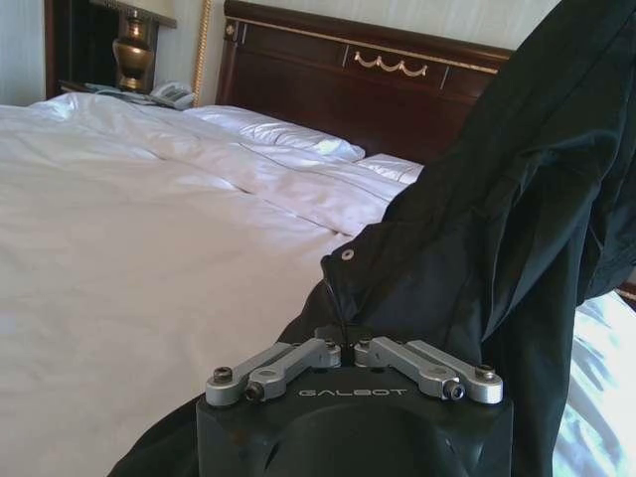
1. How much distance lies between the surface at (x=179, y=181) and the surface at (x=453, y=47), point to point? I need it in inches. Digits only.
52.4
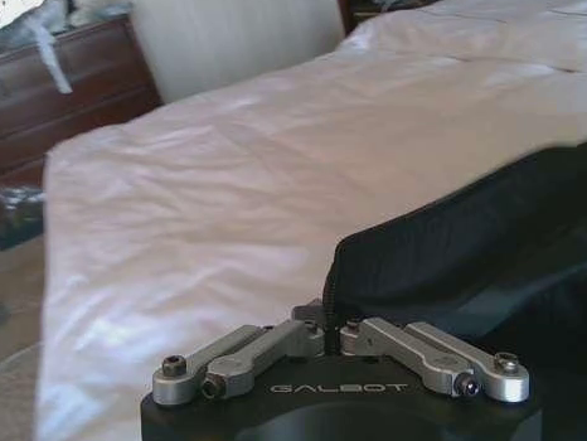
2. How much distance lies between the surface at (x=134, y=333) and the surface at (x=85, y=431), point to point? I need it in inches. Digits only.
5.3
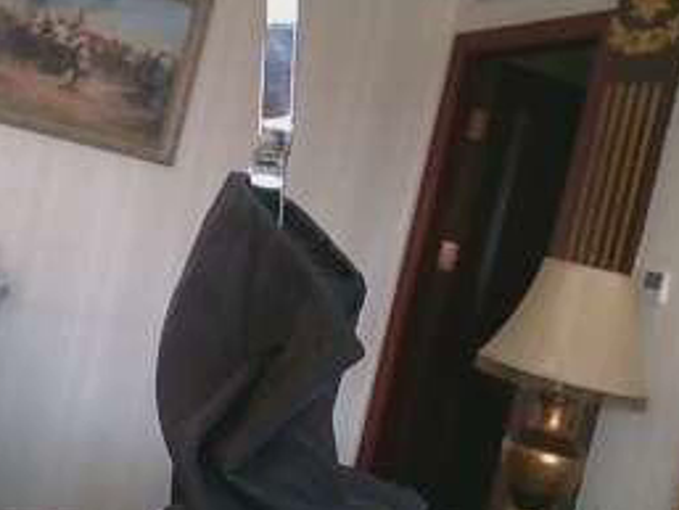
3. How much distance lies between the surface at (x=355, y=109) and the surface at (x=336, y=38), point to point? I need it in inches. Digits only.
10.4
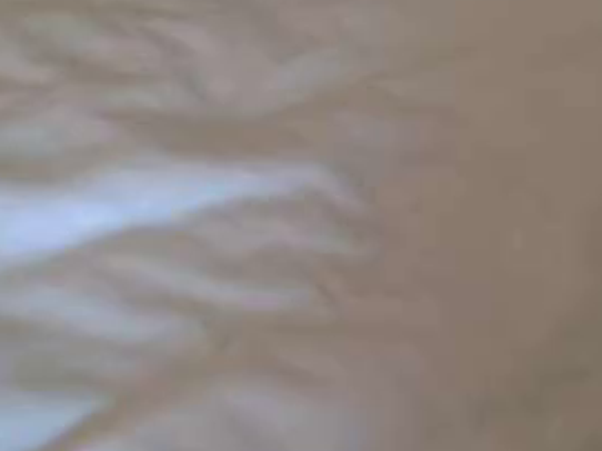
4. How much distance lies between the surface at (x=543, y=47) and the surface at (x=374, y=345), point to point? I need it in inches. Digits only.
8.8
